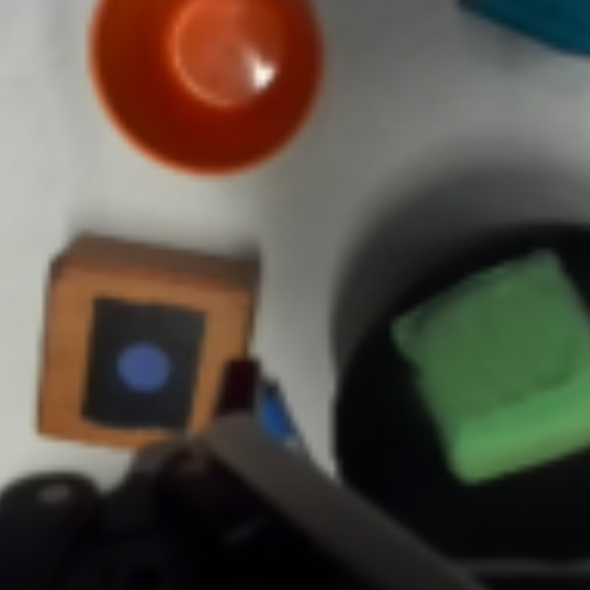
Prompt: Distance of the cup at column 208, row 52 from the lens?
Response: ~12.7in

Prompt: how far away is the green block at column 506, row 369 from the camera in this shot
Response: ~13.0in

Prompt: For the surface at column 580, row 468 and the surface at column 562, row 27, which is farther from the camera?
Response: the surface at column 580, row 468

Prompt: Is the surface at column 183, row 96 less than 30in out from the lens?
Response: yes

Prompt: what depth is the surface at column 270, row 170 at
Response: ~13.5in

